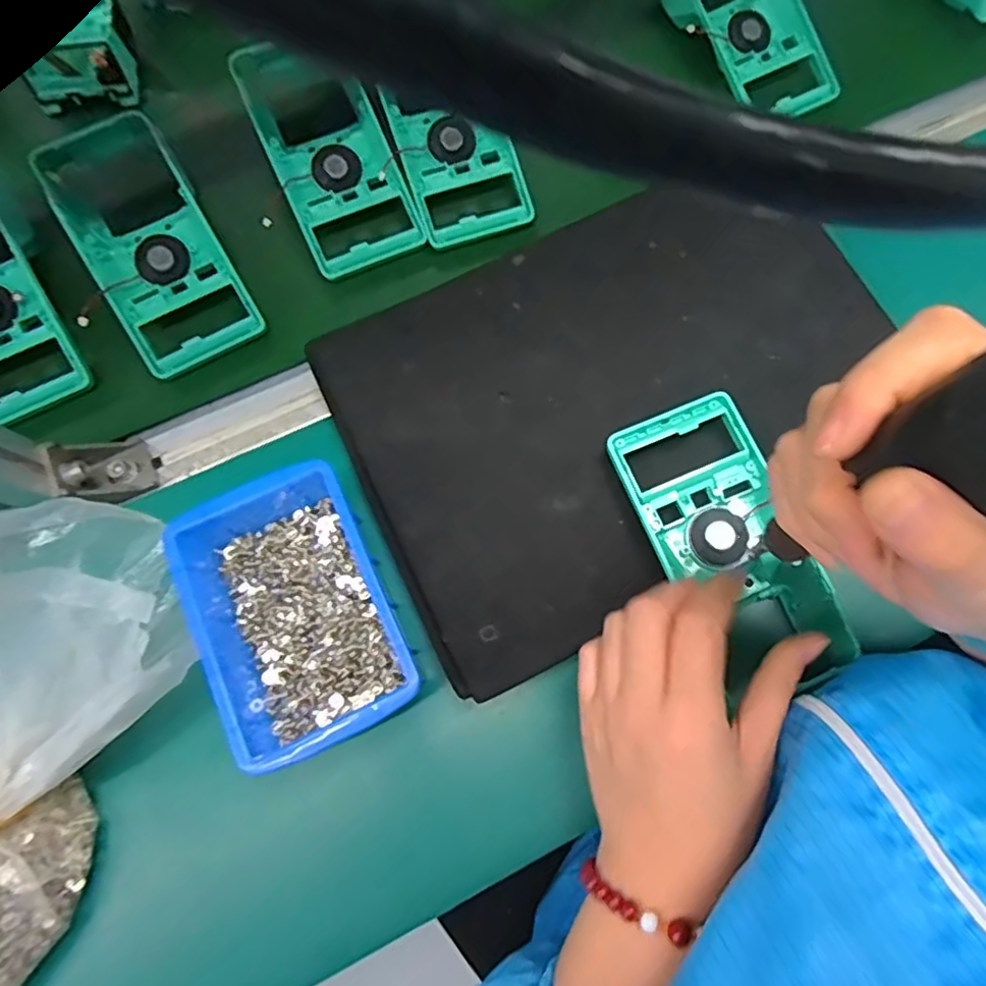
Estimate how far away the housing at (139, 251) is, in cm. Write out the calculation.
Opposite edges: (82, 129), (211, 360)
Actual span ≈ 18.1 cm
Apparent span = sqrt((211 - 82)^2 + (360 - 129)^2) = 265 px
Focal length ≈ 640 px
Depth = focal length * actual span / apparent span = 640 * 18.1 / 265 = 43.7 cm
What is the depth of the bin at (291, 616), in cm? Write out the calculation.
Opposite edges: (225, 492), (333, 746)
Actual span ≈ 15.9 cm
Apparent span = sqrt((333 - 225)^2 + (746 - 492)^2) = 276 px
Depth = focal length * actual span / apparent span = 640 * 15.9 / 276 = 36.9 cm
